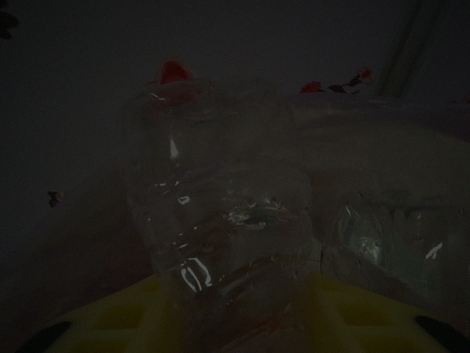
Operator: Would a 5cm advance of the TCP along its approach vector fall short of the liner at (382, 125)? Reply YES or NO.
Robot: YES
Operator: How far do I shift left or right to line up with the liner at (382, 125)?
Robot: right: 9.4cm
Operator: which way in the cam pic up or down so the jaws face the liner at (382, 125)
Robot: up
